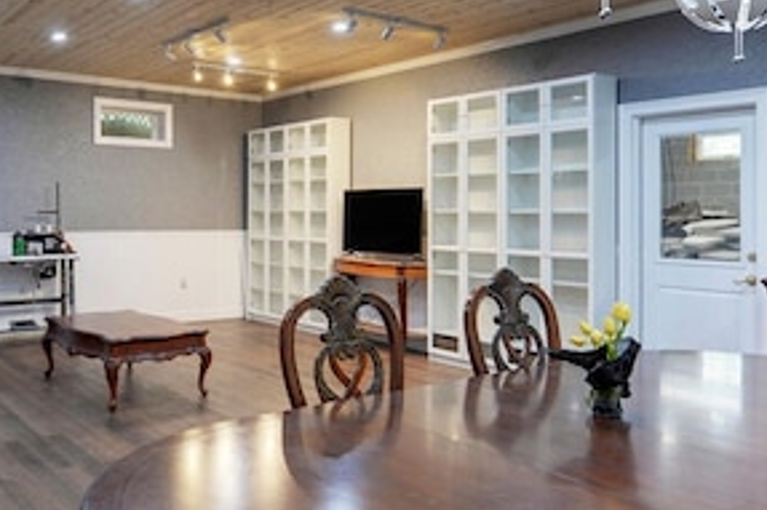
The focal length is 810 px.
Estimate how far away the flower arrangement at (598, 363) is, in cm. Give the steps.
Edge pixels: (579, 325), (630, 393)
Actual size: about 21.3 cm
Apparent size = sqrt((630 - 579)^2 + (393 - 325)^2) = 85 px
Depth = focal length * actual size / apparent size = 810 * 21.3 / 85 = 203.0 cm
